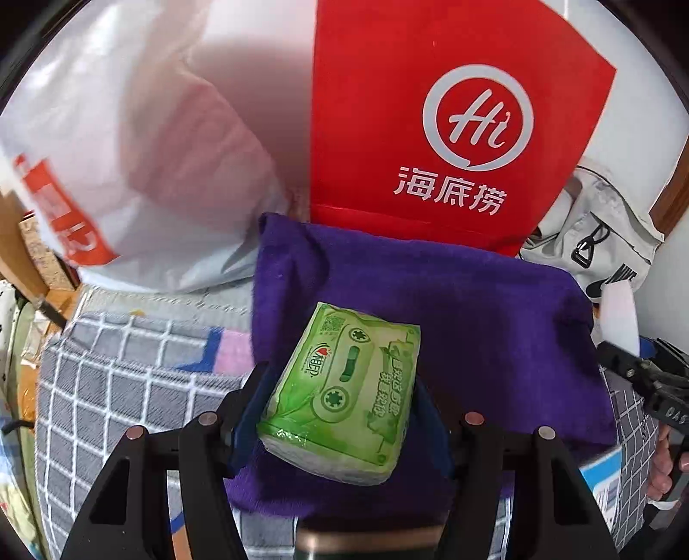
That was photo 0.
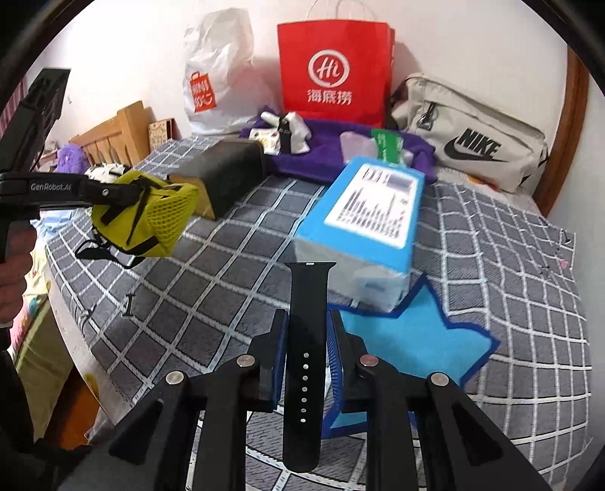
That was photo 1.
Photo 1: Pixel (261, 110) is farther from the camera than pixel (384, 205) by 10 inches.
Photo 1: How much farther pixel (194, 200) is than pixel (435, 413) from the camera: 4 inches.
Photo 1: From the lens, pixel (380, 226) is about 7 inches away.
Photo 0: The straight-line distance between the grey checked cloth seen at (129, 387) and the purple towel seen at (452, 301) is 12 inches.
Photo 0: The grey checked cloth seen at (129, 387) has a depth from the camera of 6 inches.
